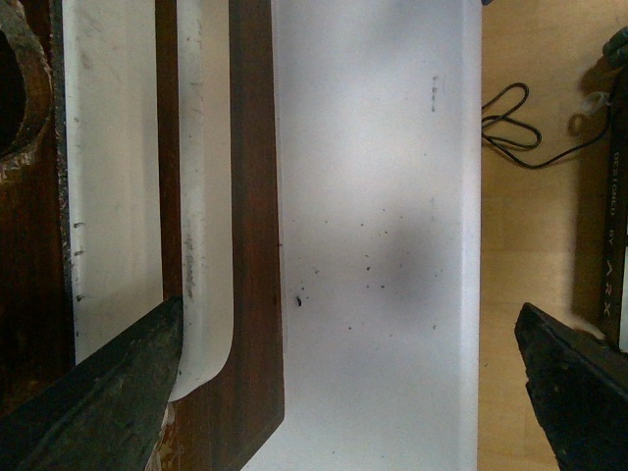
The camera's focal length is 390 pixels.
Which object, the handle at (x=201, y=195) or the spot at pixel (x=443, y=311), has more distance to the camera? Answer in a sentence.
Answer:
The spot at pixel (x=443, y=311) is the more distant one.
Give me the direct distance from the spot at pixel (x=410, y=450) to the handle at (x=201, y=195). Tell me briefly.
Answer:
Approximately 210 millimetres.
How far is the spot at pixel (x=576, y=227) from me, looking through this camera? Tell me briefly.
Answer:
848 millimetres or so.
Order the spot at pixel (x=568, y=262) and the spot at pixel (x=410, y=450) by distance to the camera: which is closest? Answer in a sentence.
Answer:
It looks like the spot at pixel (x=410, y=450) is nearer.
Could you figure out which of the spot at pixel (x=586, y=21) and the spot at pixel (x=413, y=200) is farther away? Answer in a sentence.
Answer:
I think the spot at pixel (x=586, y=21).
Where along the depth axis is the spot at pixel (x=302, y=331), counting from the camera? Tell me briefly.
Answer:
About 251 millimetres from the camera.
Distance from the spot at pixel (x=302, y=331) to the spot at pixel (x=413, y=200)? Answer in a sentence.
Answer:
It comes to 106 millimetres.
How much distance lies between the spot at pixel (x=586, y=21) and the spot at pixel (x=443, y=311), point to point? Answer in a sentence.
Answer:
I'd say 952 millimetres.
